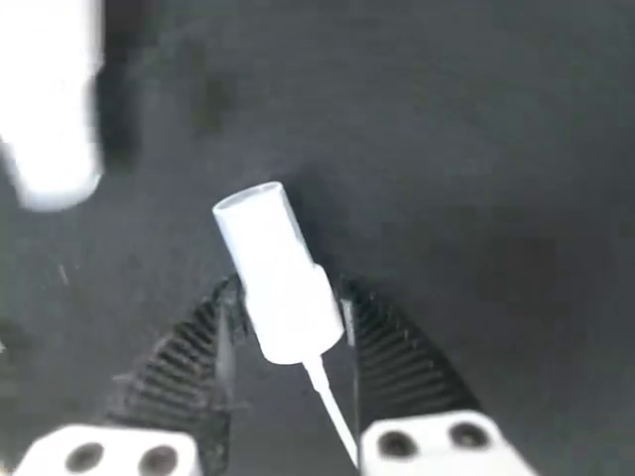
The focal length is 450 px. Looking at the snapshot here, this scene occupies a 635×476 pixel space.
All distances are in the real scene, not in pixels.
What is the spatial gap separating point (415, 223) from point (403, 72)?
0.131 ft

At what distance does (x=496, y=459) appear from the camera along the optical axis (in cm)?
7.4

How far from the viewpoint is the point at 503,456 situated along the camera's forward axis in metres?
0.074

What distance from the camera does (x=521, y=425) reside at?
6.22 inches

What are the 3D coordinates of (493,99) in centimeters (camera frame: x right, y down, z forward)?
(4.3, -3.2, 10.7)

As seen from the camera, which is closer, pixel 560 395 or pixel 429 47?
pixel 429 47

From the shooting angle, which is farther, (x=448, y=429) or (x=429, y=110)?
(x=429, y=110)

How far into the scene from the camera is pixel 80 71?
0.340ft

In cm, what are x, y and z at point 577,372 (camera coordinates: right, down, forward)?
(8.6, 4.5, 14.6)

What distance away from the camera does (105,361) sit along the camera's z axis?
0.152 m

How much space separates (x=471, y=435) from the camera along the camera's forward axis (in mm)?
79

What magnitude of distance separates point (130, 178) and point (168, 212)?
1.3 cm

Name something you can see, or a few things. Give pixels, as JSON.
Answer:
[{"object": "thin dip tube", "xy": [332, 411]}]

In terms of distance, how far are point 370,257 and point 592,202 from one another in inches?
2.35

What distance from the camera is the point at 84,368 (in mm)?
154

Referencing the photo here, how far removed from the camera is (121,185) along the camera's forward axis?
0.401 ft

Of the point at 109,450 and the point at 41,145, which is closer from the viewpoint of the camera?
the point at 109,450

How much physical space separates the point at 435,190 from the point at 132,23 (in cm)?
8.4
